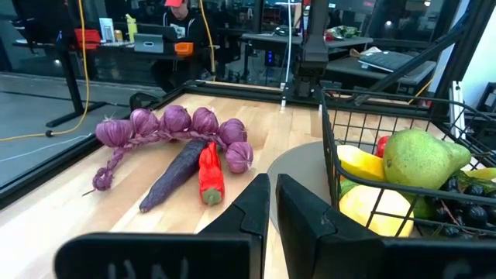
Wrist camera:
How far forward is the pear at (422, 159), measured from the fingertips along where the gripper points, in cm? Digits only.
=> 16.3
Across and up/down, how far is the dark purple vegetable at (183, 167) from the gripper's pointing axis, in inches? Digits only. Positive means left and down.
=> [4.6, 4.8]
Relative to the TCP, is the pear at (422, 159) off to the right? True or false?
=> true
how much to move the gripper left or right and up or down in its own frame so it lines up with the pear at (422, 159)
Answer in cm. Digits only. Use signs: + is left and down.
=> [-18.6, 6.2]
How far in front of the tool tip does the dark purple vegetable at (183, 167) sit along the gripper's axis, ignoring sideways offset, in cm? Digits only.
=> 26.2
